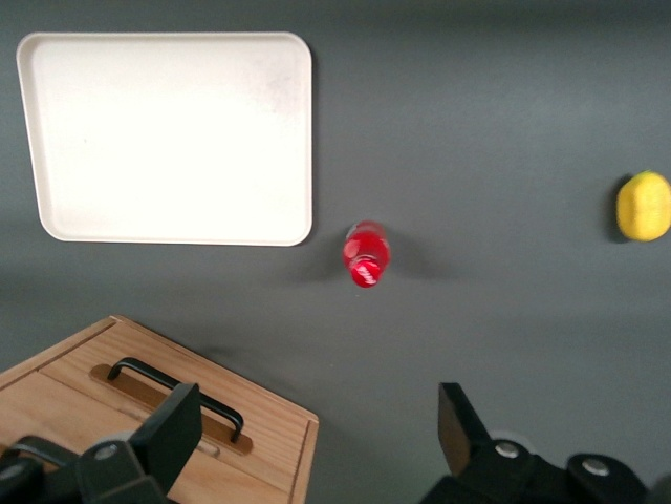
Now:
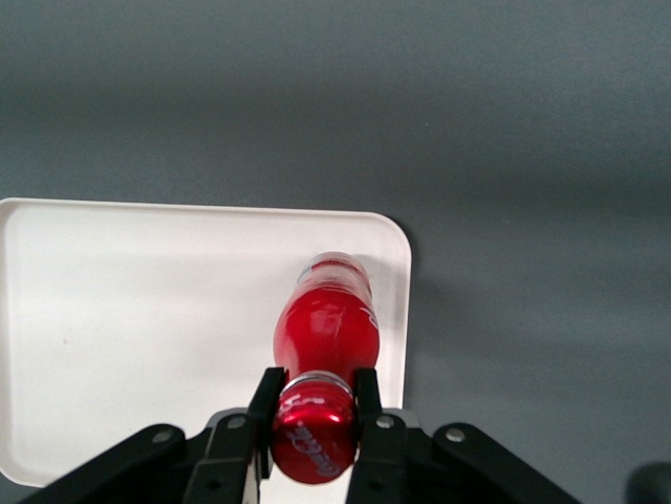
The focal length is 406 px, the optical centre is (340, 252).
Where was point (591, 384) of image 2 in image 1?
[423, 142]
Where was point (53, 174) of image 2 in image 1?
[66, 17]
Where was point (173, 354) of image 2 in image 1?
[162, 142]
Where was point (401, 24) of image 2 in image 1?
out of view
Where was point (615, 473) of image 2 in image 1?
[438, 196]
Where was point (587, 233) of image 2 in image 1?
[416, 46]
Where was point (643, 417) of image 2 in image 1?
[452, 160]
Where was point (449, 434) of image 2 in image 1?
on the gripper
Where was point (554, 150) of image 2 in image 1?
out of view
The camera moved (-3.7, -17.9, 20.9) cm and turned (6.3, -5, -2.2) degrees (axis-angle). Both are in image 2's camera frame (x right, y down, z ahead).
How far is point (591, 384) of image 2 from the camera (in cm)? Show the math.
Same point in image 1: (423, 142)
Lens distortion: small
With the camera's turn undone = (423, 142) rotated by (-6.3, 5, 2.2) degrees = (462, 191)
Disparity in y = 191 - 384 = -193 px
Pixels from centre = 191 - 252 = -61 px
Depth = (focal length × move down - pixels from centre × move ahead) / disparity = (406 × (-17.9) - (-61) × 20.9) / (-193) = (-7267.4 - (-1274.9)) / (-193) = -5992.5 / (-193) = 31.0 cm
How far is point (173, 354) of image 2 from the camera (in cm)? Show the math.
Same point in image 1: (162, 142)
Lens distortion: small
With the camera's turn undone = (162, 142) rotated by (-6.3, 5, 2.2) degrees = (210, 186)
Disparity in y = 186 - 354 = -168 px
Pixels from centre = 186 - 252 = -66 px
Depth = (focal length × move down - pixels from centre × move ahead) / disparity = (406 × (-17.9) - (-66) × 20.9) / (-168) = (-7267.4 - (-1379.4)) / (-168) = -5888 / (-168) = 35.0 cm
